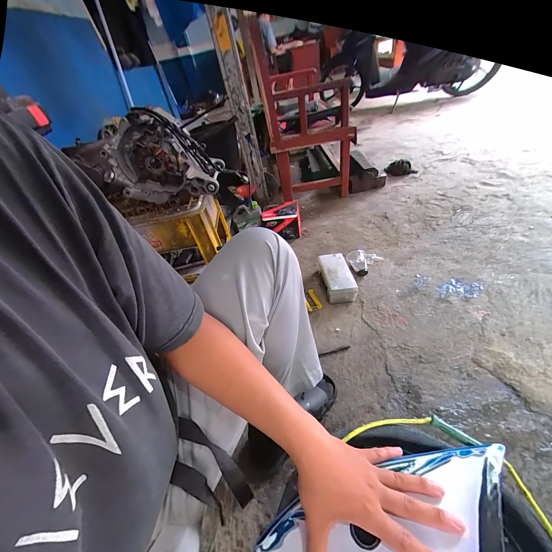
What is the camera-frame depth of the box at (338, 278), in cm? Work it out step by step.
Edges: (332, 253), (346, 303)
Actual size parallel to the image plane: about 19.1 cm
Size in the image = sqrt((346 - 332)^2 + (303 - 253)^2) = 52 px
Focal length: about 250 px
Depth = focal length * actual size / size in the image = 250 * 19.1 / 52 = 91.8 cm
